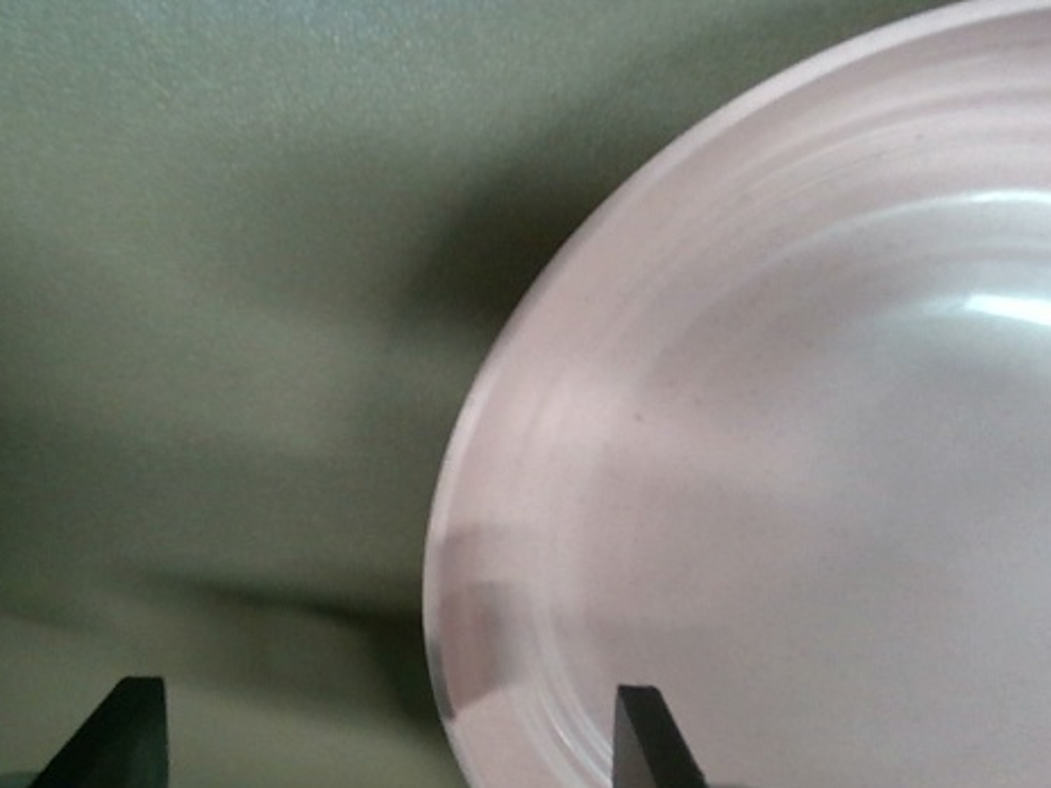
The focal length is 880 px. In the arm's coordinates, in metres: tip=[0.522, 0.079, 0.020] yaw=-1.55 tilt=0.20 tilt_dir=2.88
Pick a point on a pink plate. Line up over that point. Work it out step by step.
Pink plate: pixel (804, 462)
Where the gripper would land: (403, 667)
Offset right in the image ≈ 0.079 m
Offset up in the image ≈ 0.048 m
Image right, in the arm's axes = (cos(yaw), sin(yaw)) = (cos(-1.55), sin(-1.55)) = (0.021, -1.000)
Image up, in the arm's axes = (-sin(yaw), cos(yaw)) = (1.000, 0.021)
Move = offset right * image right + offset up * image up = 0.079 * (0.021, -1.000) + 0.048 * (1.000, 0.021) = (0.050, -0.078) m
New position = tip + move = (0.522, 0.079) + (0.050, -0.078) = (0.572, 0.001) m
Length of the move = sqrt(0.050^2 + (-0.078)^2) = 0.093 m
Lined up before moving (within 0.02 m)? 0.093 >= 0.02, so no
